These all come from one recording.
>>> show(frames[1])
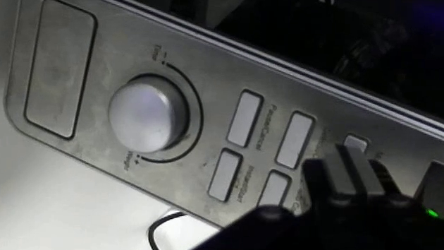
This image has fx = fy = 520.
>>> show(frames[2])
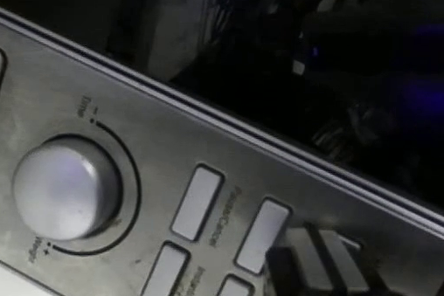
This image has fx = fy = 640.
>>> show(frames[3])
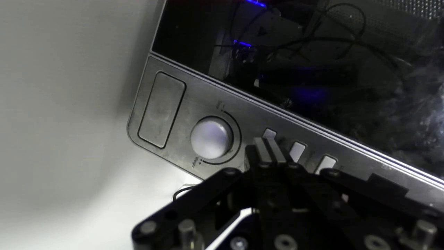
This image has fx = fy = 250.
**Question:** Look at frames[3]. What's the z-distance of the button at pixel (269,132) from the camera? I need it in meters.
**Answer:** 0.184 m

